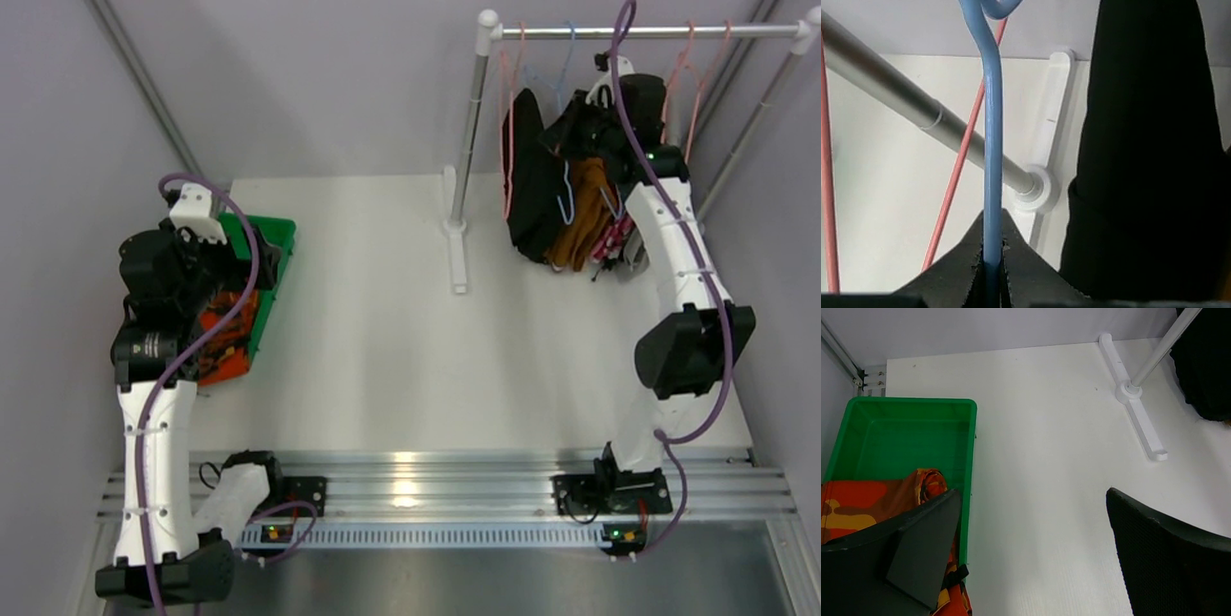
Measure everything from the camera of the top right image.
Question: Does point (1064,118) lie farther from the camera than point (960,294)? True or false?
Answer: true

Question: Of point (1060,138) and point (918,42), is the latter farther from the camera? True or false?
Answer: true

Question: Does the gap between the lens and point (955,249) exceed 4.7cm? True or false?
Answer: true

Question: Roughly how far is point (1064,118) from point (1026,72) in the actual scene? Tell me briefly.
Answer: A string stretched from point (1064,118) to point (1026,72) would measure 9.8cm.

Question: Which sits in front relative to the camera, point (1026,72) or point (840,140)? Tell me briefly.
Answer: Checking point (1026,72) against point (840,140), the one with less depth is point (1026,72).

